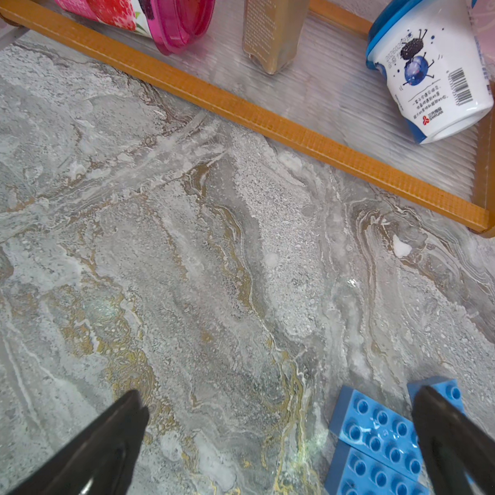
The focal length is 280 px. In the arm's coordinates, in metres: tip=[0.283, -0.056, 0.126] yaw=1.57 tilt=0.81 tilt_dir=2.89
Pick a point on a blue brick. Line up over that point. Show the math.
Blue brick: at (378, 432)
Spot straight below the gripper: (240, 367)
Gap right in the image ≈ 0.095 m
Gap up in the image ≈ -0.039 m
Image right, in the arm's axes = (cos(yaw), sin(yaw)) = (cos(1.57), sin(1.57)) = (0.001, 1.000)
Image up, in the arm's axes = (-sin(yaw), cos(yaw)) = (-1.000, 0.001)
Move = gap right · image right + gap up · image up = 0.095 · (0.001, 1.000) + (-0.039) · (-1.000, 0.001) = (0.039, 0.095) m
Target = tip + move = (0.283, -0.056) + (0.039, 0.095) = (0.322, 0.039) m
Length of the move = √(0.039² + 0.095²) = 0.103 m
Lined up before the move (within 0.02 m)? 0.103 ≥ 0.02, so no
